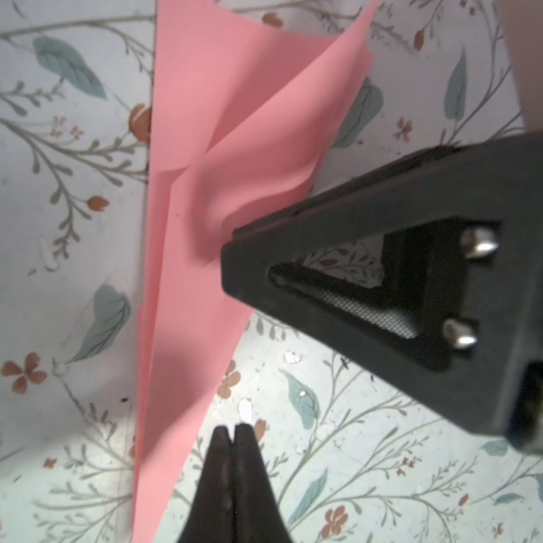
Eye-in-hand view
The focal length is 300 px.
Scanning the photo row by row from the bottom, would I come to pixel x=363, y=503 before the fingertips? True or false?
True.
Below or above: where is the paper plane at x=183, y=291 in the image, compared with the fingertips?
In the image, the paper plane at x=183, y=291 is above the fingertips.
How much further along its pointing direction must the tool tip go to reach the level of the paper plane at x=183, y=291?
38mm more.
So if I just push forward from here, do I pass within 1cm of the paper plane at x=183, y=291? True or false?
False
